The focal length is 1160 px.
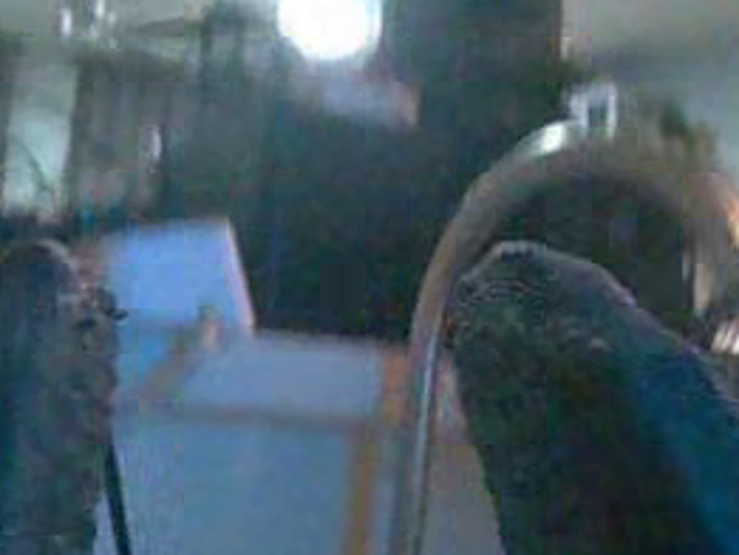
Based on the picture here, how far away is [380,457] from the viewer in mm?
615

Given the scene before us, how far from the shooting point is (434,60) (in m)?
0.810

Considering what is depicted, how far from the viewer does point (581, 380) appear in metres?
0.083

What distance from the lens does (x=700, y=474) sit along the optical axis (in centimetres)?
7.3

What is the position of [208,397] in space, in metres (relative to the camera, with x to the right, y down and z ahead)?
(-0.079, 0.058, 0.551)

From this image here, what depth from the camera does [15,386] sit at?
0.075 m

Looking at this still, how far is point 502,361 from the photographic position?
9.3 centimetres

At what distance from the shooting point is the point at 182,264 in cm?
52.4

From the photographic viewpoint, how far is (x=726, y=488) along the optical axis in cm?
7.2

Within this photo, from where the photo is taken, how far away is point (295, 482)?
1.911ft

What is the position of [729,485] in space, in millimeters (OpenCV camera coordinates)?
(21, 12, 72)

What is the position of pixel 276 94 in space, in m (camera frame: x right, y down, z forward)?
(-0.061, -0.116, 0.727)
